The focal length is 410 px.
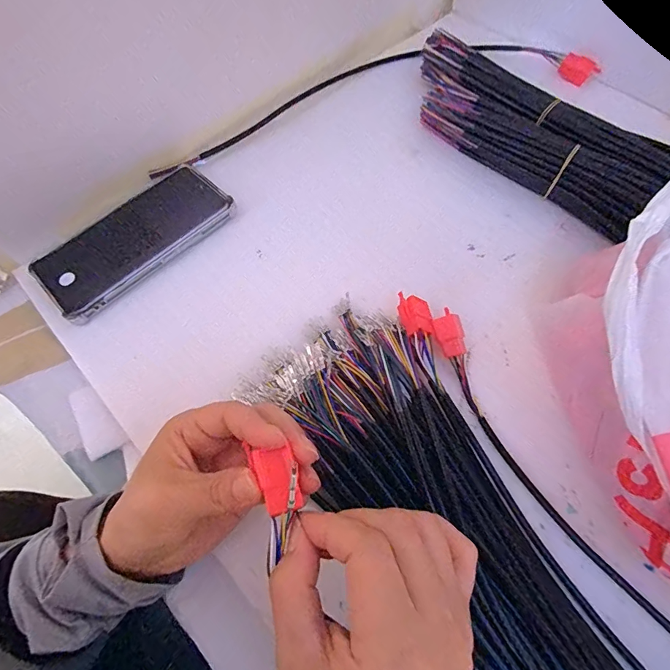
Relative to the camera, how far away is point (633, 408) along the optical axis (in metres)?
0.203

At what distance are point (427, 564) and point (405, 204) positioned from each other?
304mm

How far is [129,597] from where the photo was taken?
0.736 ft

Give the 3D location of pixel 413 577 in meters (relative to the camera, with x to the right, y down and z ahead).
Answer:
(0.030, 0.093, 0.156)

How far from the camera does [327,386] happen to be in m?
0.267

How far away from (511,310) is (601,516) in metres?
0.156

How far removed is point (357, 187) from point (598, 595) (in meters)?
0.358

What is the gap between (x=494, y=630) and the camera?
22.6 centimetres

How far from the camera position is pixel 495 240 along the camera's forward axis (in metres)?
0.357

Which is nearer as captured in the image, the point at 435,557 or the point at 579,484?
the point at 435,557

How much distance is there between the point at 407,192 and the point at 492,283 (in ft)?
0.393

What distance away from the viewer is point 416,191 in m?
0.385

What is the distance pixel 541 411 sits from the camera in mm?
294

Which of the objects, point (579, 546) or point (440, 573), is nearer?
point (440, 573)

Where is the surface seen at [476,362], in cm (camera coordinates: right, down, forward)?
(10.9, 2.1, 31.2)

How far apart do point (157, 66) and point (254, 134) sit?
0.096 metres

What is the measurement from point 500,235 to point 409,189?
3.74 inches

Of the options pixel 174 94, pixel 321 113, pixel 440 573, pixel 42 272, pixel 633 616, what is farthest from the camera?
pixel 321 113

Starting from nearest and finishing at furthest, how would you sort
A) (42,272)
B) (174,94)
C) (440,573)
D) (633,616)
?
(440,573) → (633,616) → (42,272) → (174,94)

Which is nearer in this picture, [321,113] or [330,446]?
[330,446]

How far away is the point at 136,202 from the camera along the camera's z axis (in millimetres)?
359

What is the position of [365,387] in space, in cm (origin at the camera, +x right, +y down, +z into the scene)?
(2.1, 3.6, 27.7)

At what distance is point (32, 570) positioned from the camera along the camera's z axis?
23.1 cm
